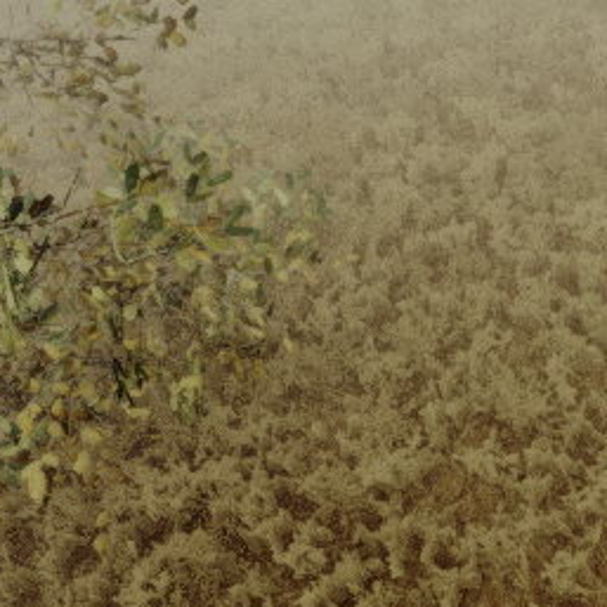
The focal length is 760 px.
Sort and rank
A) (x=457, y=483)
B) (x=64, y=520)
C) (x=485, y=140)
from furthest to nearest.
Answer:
(x=485, y=140) > (x=64, y=520) > (x=457, y=483)

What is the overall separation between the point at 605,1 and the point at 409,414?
7.40m

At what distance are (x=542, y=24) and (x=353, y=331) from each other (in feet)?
17.8

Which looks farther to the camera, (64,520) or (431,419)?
(64,520)

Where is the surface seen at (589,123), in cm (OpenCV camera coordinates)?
(329, -206, 810)

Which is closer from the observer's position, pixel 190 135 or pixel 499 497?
pixel 499 497

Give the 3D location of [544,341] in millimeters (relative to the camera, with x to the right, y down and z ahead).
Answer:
(2382, 353, 7272)

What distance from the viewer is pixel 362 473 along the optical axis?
6582mm

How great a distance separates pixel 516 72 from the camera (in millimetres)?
9521

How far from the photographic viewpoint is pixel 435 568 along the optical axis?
6002 millimetres

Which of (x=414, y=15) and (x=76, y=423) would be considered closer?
(x=76, y=423)

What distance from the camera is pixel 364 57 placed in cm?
1046

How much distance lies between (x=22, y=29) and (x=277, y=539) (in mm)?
12096

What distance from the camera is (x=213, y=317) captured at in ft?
19.7

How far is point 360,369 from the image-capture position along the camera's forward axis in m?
7.42

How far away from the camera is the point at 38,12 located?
14.8 m

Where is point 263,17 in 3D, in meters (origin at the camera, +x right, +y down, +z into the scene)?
(-0.66, -4.91, 12.59)

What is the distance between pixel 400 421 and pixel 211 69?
23.4ft

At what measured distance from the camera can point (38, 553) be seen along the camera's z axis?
7.64 meters

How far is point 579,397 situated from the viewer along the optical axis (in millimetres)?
6788

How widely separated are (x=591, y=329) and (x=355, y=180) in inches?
144

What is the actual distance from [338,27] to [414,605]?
29.0ft

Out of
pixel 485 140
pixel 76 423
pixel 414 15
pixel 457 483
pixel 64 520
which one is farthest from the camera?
pixel 414 15
